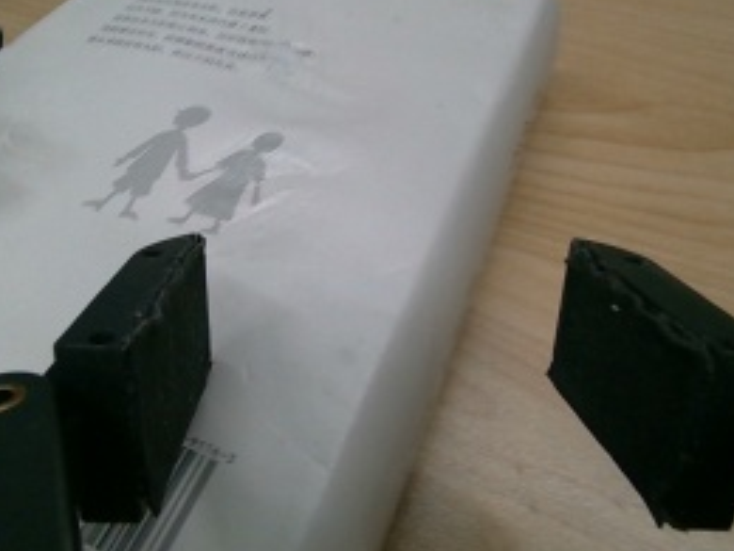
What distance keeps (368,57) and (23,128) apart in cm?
9.4

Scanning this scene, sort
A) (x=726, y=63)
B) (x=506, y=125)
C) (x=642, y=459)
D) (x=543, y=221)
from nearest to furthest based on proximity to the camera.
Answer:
(x=642, y=459), (x=506, y=125), (x=543, y=221), (x=726, y=63)

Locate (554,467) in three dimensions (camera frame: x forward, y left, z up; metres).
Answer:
(0.136, -0.040, -0.041)

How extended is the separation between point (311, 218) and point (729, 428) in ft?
0.259

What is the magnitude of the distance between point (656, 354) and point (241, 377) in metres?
0.059

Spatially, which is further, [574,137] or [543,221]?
[574,137]

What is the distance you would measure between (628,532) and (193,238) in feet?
0.339

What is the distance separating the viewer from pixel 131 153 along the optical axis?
0.471 ft

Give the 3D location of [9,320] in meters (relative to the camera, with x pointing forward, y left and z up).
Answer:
(0.102, 0.061, -0.008)

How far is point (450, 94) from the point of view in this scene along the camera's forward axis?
15.9 centimetres

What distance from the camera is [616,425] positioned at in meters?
0.085

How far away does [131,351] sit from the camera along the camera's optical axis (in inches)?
2.57

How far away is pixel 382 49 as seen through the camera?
171 mm

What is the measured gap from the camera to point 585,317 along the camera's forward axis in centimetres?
9.2

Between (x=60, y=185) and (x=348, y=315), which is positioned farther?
(x=60, y=185)

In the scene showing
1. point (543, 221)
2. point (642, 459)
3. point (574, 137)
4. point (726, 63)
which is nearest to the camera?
point (642, 459)

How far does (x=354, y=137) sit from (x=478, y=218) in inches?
1.39

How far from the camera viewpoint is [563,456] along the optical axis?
0.450 feet

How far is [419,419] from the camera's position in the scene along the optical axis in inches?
4.40

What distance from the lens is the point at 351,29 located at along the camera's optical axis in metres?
0.178

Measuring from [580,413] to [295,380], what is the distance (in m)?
0.043

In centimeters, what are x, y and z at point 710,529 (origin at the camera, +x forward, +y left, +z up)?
(7.6, -4.1, -3.0)

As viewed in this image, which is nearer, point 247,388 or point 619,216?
point 247,388
